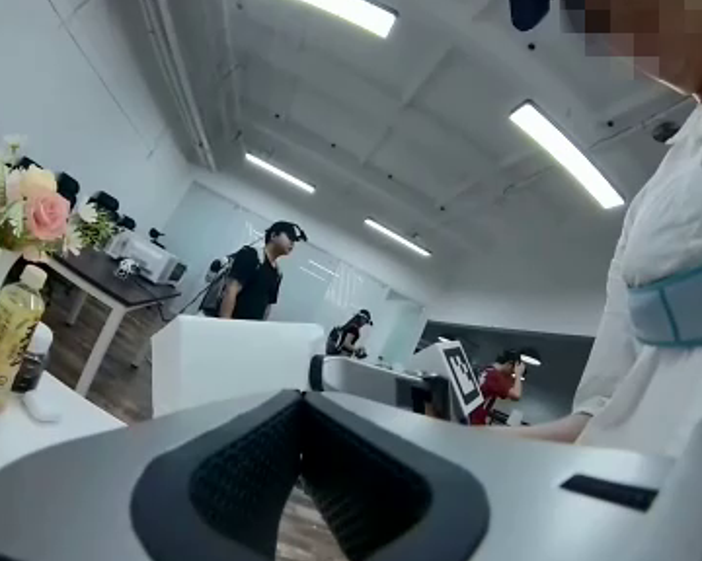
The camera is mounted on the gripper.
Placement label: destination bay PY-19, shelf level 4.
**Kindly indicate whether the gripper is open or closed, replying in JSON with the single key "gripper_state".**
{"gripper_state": "closed"}

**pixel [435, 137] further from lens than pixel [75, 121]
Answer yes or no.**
yes

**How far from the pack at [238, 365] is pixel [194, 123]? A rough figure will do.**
15 ft

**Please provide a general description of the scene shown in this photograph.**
The photograph shows a bright indoor workspace with white walls and long ceiling lights, viewed at a tilt. Several people are present, some of them wearing dark caps, and a person in white stands close by on the right. Flowers and a bottle are at the left, near a dark-topped table.

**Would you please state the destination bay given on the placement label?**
The destination bay is PY-19.

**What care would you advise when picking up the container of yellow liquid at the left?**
It should be gripped gently around its body and kept upright.

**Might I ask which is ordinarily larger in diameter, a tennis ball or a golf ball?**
A tennis ball.

